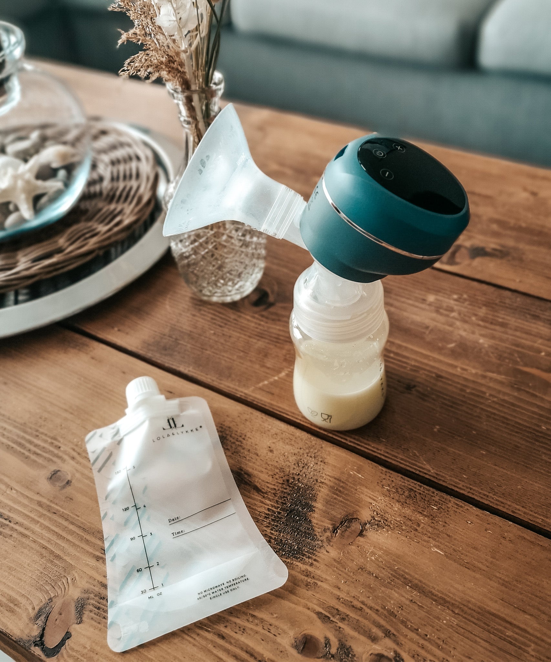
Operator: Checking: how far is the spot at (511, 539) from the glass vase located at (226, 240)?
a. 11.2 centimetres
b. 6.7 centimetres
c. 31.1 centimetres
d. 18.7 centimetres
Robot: c.
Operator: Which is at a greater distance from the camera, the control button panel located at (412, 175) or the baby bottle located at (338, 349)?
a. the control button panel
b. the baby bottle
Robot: b.
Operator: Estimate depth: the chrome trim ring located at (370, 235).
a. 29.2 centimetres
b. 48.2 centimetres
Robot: b.
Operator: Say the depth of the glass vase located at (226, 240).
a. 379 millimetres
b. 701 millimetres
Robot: b.
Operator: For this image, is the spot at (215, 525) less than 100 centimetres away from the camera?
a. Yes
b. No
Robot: a.
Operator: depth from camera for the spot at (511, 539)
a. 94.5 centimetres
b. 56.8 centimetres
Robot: b.
